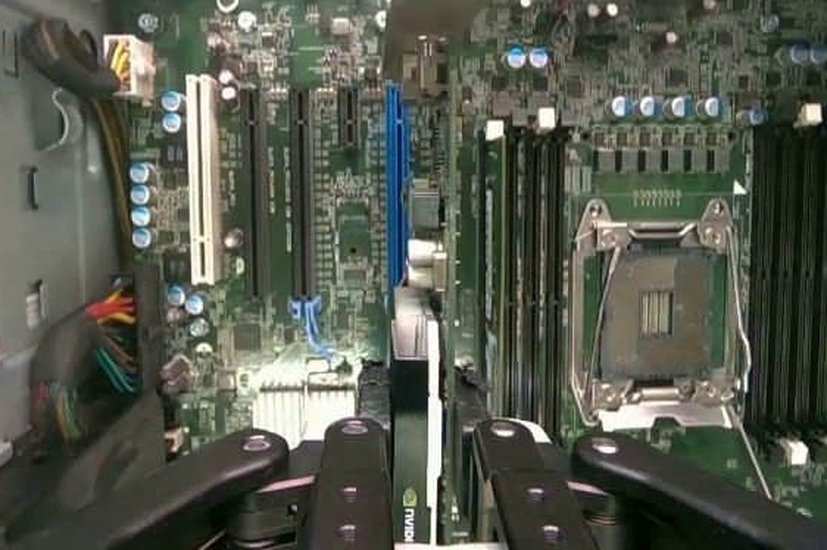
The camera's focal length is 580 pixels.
Q1. need width of the CPU socket
[A] 0.044 meters
[B] 0.144 meters
[C] 0.079 meters
[D] 0.261 meters
A1. [C] 0.079 meters

Q2. Is the case nearer the camera than the board, or is it the reverse?
[A] the board
[B] the case
A2. [B] the case

